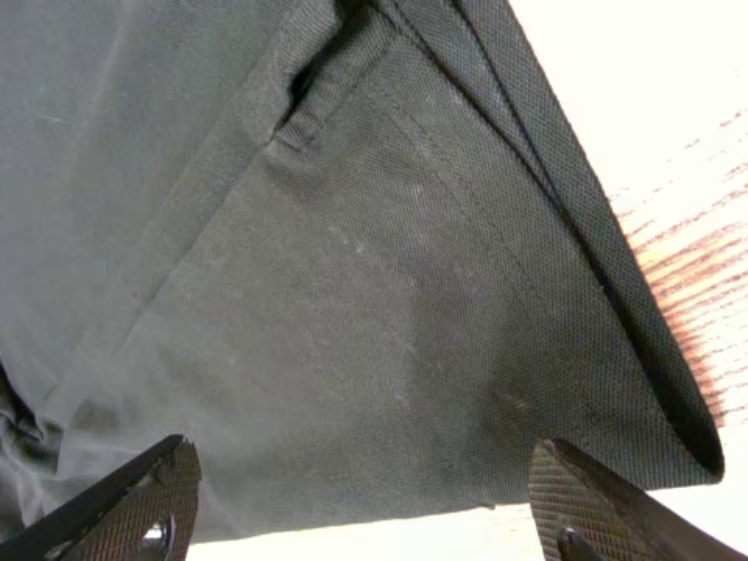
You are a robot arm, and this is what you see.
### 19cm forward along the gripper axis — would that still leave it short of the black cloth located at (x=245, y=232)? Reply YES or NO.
NO.

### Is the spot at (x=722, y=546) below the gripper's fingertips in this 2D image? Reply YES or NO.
YES.

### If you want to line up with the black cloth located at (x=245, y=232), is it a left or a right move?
Left.

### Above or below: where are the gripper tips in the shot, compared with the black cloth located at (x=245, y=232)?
Below.

